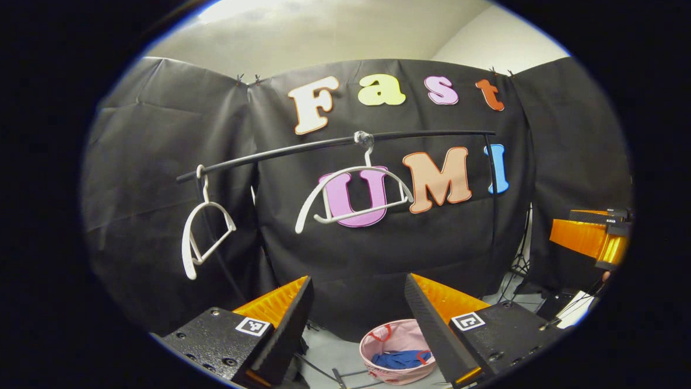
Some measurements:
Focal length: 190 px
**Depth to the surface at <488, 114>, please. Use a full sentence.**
The image puts the surface at <488, 114> at a depth of 69.8 centimeters.

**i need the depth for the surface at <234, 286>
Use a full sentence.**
The image puts the surface at <234, 286> at a depth of 59.7 centimeters.

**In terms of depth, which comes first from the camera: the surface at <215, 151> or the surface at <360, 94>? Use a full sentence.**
Checking the surface at <215, 151> against the surface at <360, 94>, the one with less depth is the surface at <215, 151>.

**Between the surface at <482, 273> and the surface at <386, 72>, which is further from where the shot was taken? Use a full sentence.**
Of the surface at <386, 72> and the surface at <482, 273>, the one with the larger depth is the surface at <386, 72>.

